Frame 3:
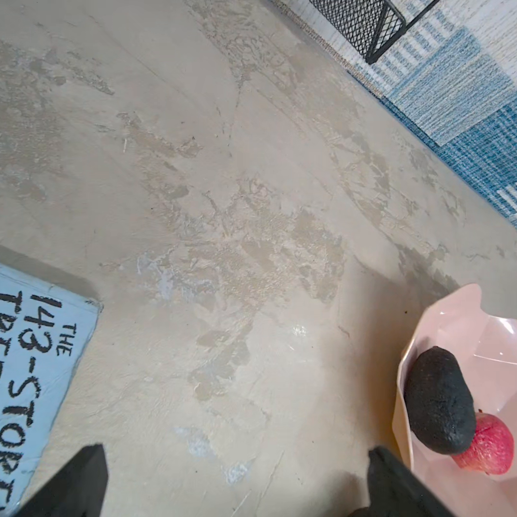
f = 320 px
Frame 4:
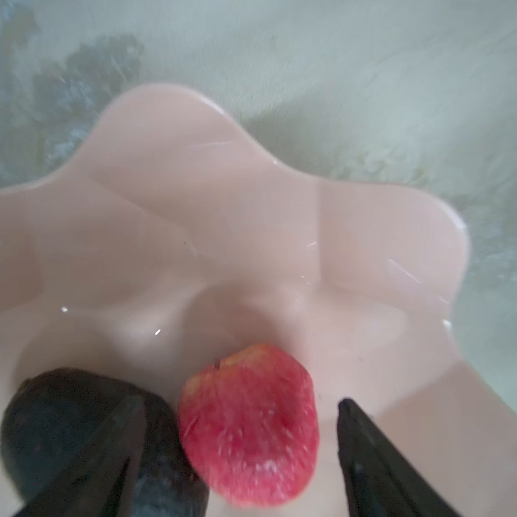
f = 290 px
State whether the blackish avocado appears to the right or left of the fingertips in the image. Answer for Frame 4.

left

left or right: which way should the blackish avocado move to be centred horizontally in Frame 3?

left

